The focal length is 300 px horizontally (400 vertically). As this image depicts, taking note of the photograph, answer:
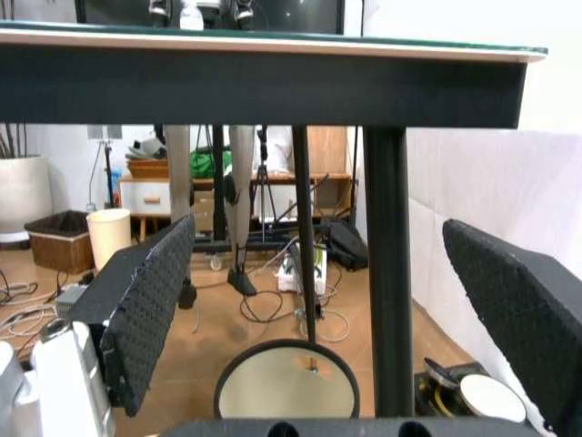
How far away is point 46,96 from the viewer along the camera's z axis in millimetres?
207

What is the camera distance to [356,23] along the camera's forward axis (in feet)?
7.34

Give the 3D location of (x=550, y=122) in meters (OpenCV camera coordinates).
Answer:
(0.692, -0.195, 0.762)

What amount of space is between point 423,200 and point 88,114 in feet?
4.62

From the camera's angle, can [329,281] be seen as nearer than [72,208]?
Yes

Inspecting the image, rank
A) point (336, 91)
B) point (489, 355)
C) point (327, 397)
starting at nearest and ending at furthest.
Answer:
point (336, 91) → point (327, 397) → point (489, 355)

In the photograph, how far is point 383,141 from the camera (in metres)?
0.30

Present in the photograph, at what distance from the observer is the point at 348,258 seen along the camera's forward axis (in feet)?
6.33

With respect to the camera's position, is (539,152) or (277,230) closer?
(539,152)

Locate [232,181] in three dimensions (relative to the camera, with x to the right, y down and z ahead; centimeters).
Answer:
(-22.2, -12.0, 118.5)

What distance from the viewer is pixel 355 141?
2228mm

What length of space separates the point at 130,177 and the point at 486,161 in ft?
7.39

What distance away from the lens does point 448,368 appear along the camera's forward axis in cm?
106.7

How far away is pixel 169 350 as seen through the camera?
127.6 cm

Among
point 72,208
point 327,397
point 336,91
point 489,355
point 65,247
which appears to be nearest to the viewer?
point 336,91

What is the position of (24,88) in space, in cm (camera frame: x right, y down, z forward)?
(-18.5, -7.0, 20.4)

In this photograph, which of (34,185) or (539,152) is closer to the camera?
(539,152)

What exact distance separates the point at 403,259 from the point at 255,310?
1283mm

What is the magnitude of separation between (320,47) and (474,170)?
1.05 meters

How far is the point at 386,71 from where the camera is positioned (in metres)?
0.22

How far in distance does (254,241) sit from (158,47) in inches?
70.91

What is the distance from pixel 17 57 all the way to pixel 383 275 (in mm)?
350

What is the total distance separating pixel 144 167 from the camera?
2.20 metres
